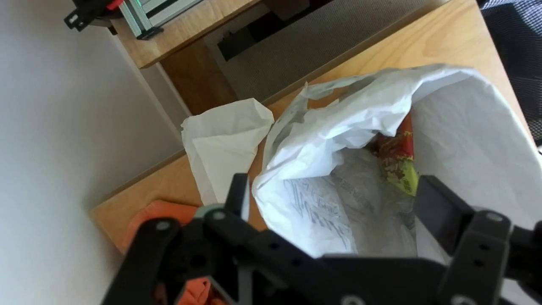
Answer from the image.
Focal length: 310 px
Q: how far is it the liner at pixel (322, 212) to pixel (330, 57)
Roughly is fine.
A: 930 mm
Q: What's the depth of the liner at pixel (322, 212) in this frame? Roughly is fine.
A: 389 mm
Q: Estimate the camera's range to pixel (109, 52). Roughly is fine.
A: 1019 mm
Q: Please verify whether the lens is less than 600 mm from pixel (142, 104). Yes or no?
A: No
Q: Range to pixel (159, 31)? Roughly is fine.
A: 545 mm
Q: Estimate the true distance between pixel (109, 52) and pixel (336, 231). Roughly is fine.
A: 984 mm
